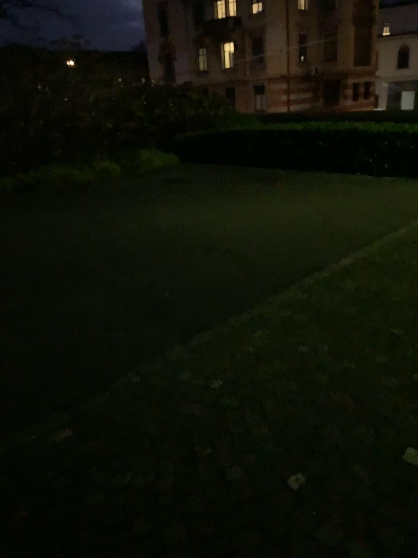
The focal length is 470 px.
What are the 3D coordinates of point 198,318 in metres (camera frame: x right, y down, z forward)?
(-0.07, 0.31, 3.19)

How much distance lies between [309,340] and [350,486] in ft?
3.69

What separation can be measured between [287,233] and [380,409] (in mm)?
2954

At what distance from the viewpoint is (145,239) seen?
196 inches

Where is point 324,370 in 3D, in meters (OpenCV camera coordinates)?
(0.62, 0.52, 2.49)

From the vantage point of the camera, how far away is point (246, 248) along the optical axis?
454 centimetres

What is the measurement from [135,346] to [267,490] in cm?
136

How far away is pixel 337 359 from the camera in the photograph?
2.58m

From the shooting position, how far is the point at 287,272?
12.8 ft

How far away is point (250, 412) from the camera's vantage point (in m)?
2.21

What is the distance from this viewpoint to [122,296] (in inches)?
143

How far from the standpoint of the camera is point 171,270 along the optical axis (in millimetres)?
4102

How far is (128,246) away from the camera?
481 centimetres

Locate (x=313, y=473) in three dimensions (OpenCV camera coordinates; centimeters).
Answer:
(41, 78, 183)

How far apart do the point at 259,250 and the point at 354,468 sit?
2806 millimetres

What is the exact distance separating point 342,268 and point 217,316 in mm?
1314

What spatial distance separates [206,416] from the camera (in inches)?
86.6
